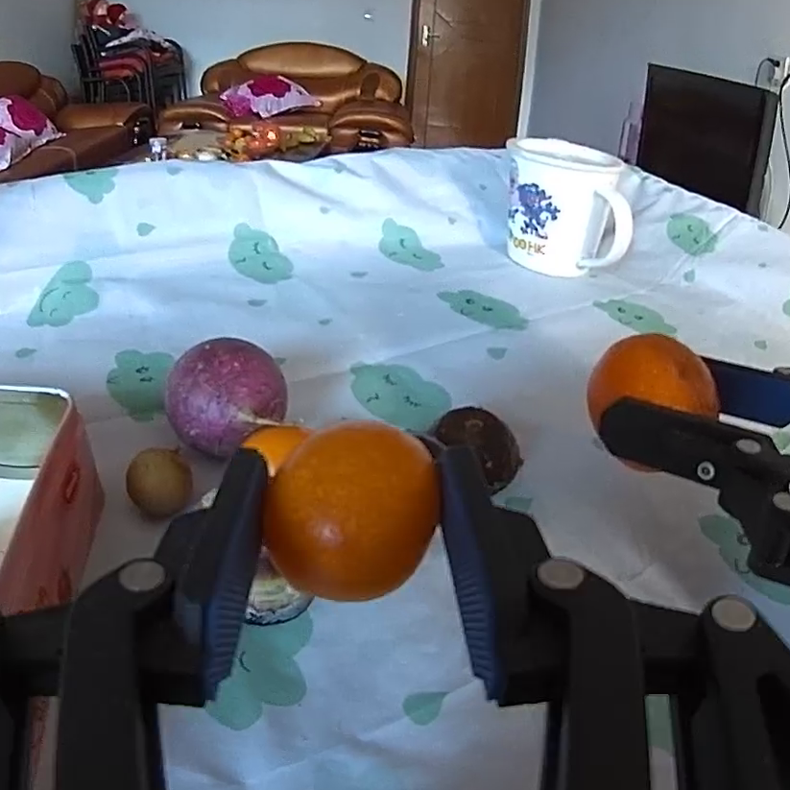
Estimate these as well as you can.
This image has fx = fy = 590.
Input: The small orange at 349,510 is how far from the small yellow-brown round fruit at 157,480? Report lengths in millimeters. Just the number.
Output: 126
Input: how wide would u say the small orange at 349,510 is
Report lengths in millimeters. Just the number.
Output: 32
Input: How far away from the viewer does the small orange at 349,510 sit? Report lengths in millimeters. Just the number.
Output: 103
Input: Say the depth of the small yellow-brown round fruit at 157,480. Report lengths in millimeters. Just the number.
Output: 203
